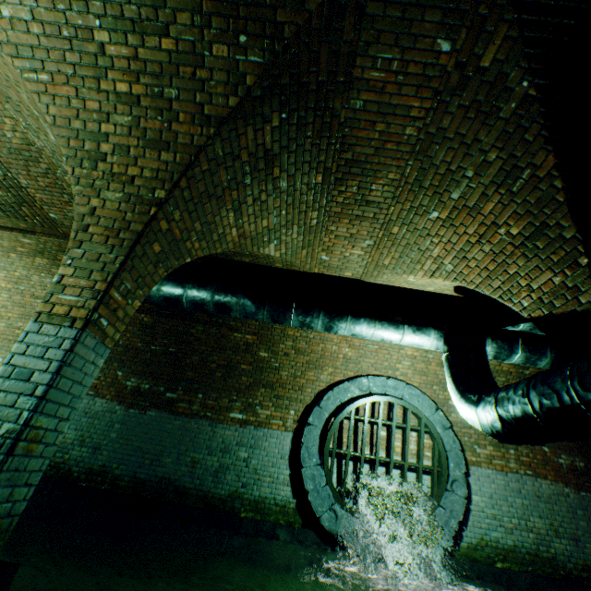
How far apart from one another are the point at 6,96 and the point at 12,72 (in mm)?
751

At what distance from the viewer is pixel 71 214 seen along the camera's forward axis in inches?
209

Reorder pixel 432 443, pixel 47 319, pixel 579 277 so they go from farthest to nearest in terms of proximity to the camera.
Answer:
pixel 432 443
pixel 579 277
pixel 47 319

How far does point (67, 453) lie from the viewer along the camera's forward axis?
6293 mm

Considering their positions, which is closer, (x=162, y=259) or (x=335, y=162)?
(x=162, y=259)

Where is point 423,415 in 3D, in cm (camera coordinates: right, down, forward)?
(274, 256, 633)

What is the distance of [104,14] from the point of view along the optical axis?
258 centimetres

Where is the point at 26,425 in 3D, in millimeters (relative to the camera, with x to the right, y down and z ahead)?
(-1889, 911, 2074)

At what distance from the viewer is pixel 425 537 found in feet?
18.3

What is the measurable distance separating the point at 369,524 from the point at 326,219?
19.2 ft

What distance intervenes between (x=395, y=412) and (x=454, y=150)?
5.24m

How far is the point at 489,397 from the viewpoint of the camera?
350cm

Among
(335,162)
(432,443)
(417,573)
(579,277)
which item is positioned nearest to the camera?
(579,277)

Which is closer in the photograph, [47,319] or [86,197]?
[47,319]

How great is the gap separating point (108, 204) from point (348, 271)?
3.80 metres

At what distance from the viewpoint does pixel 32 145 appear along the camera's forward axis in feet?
13.6

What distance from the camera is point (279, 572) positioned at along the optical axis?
480cm

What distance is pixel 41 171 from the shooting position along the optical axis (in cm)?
452

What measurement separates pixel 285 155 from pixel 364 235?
5.89 ft

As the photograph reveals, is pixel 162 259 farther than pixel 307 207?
No

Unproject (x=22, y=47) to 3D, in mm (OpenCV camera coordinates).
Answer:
(-2559, -2325, 2771)

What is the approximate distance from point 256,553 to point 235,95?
22.4 ft

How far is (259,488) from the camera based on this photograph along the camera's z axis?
20.1ft
